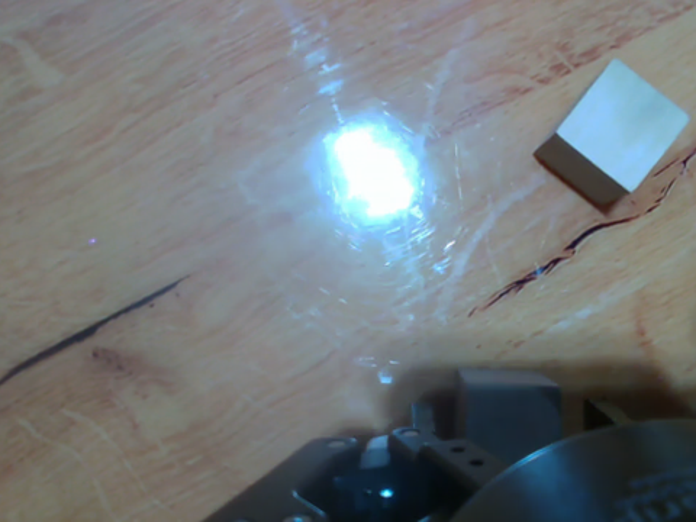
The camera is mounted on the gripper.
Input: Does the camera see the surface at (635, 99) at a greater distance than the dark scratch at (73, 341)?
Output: nope
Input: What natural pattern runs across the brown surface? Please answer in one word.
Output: Grain
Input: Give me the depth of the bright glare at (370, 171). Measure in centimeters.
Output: 22.9 cm
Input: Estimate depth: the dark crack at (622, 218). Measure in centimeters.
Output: 22.3 cm
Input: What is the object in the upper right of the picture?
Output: A pale block
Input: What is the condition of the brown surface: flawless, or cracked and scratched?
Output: The surface is cracked and scratched.
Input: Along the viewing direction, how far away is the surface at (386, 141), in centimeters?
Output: 22.9 cm
